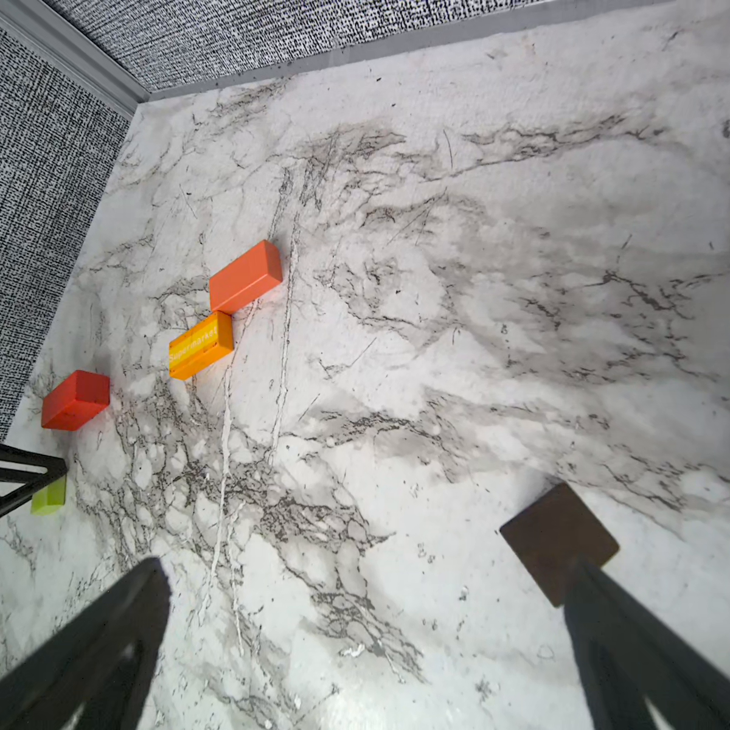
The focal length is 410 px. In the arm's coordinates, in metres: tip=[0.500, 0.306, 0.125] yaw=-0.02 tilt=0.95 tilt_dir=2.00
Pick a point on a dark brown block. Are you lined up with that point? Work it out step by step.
Dark brown block: pixel (555, 537)
Where the gripper would land if lowered vertically: (490, 549)
Offset right in the image ≈ 0.030 m
Offset up in the image ≈ 0.007 m
Image right, in the arm's axes = (cos(yaw), sin(yaw)) = (cos(-0.02), sin(-0.02)) = (1.000, -0.020)
Image up, in the arm's axes = (-sin(yaw), cos(yaw)) = (0.020, 1.000)
Move = offset right × image right + offset up × image up = 0.030 × (1.000, -0.020) + 0.007 × (0.020, 1.000) = (0.030, 0.006) m
Goal = tip + move = (0.500, 0.306) + (0.030, 0.006) = (0.530, 0.312) m
Distance to move = √(0.030² + 0.006²) = 0.031 m
Lined up (within 0.02 m)? 0.031 ≥ 0.02, so no
